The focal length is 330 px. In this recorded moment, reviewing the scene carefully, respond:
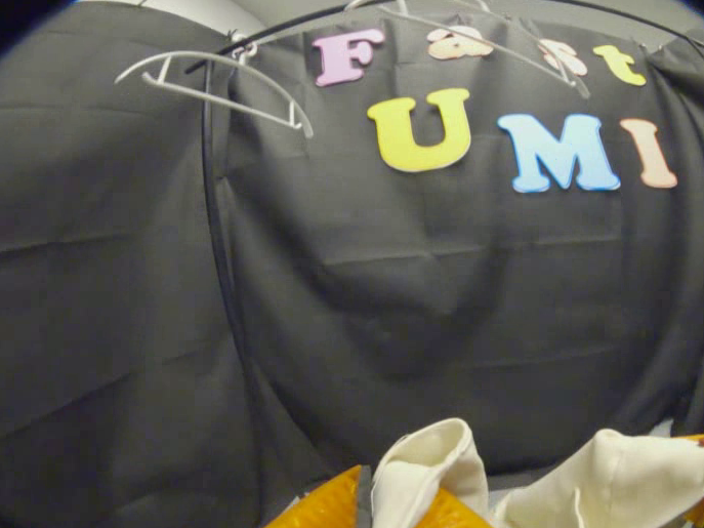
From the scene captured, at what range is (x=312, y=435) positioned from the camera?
988 mm

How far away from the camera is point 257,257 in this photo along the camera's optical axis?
1000mm

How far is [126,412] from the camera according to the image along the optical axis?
60.3cm

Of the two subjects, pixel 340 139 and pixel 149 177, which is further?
pixel 340 139

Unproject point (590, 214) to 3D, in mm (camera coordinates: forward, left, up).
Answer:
(740, -665, 183)

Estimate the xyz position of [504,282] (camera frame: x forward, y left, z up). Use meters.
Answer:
(0.810, -0.408, -0.048)

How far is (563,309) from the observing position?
75.5 centimetres

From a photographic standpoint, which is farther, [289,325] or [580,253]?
[289,325]

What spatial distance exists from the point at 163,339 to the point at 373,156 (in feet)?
2.71

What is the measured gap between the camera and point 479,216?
83.4cm

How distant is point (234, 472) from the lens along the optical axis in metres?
0.80

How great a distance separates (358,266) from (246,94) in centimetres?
88.9

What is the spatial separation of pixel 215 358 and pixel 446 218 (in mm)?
806

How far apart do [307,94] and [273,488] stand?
1606 millimetres

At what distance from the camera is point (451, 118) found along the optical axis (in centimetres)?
86.6

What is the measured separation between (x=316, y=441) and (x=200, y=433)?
42.5 cm

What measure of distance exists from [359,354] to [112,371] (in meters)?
0.69

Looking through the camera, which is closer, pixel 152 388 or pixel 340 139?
pixel 152 388

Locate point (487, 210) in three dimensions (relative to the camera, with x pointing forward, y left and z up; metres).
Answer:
(0.829, -0.363, 0.173)

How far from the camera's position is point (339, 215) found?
0.93 meters

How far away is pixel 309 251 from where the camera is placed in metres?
0.95
